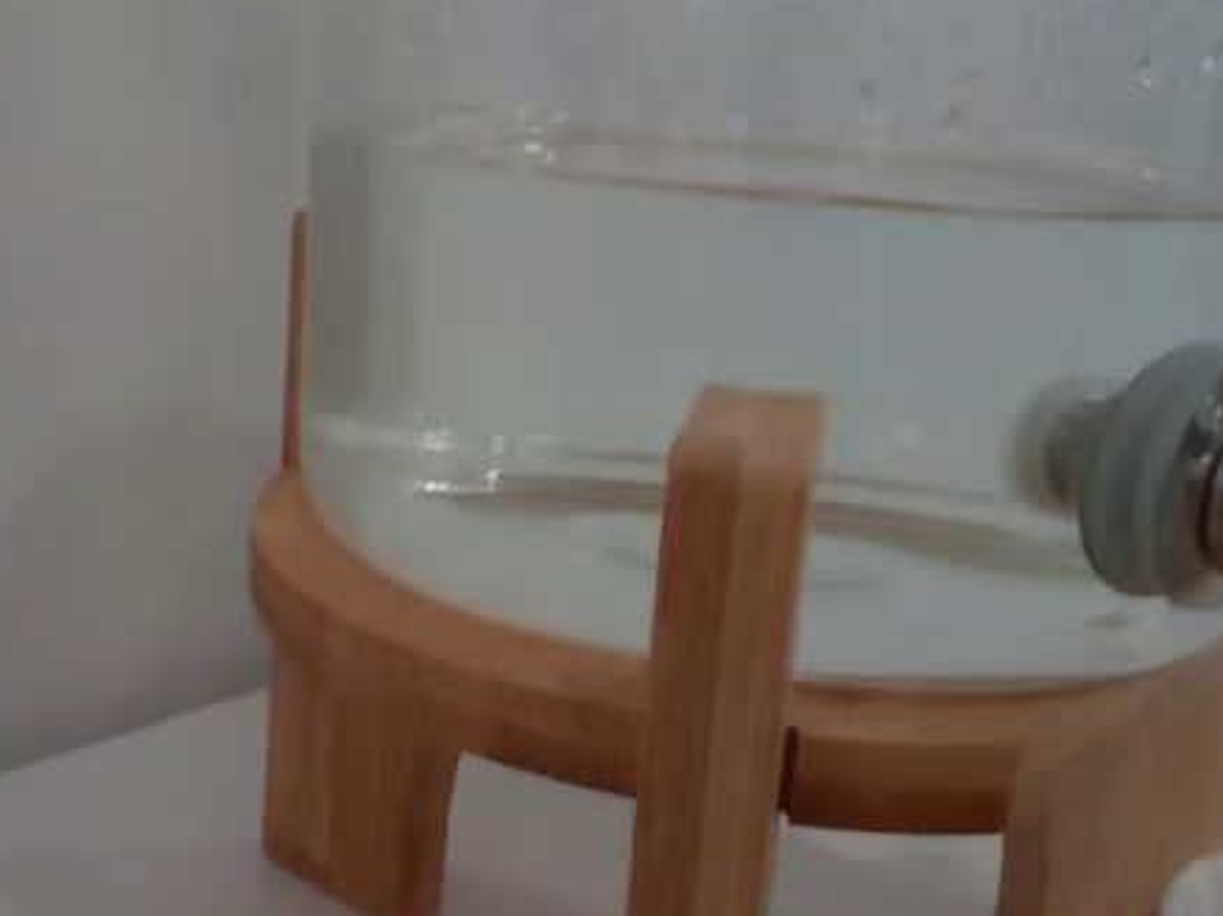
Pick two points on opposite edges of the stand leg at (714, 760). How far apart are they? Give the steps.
True size ~ 1.6 cm
Edges: (644, 753), (780, 768)
Size in the image = sqrt((780 - 644)**2 + (768 - 753)**2) = 137 px
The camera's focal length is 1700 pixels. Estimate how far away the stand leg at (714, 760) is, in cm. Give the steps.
Distance = focal length * true size / size in the image = 1700 * 1.6 / 137 = 19.9 cm
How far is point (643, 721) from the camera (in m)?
0.19
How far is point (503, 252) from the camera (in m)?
0.25
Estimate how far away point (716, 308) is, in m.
0.24
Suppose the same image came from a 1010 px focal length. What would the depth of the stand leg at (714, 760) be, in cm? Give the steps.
Distance = focal length * true size / size in the image = 1010 * 1.6 / 137 = 11.8 cm
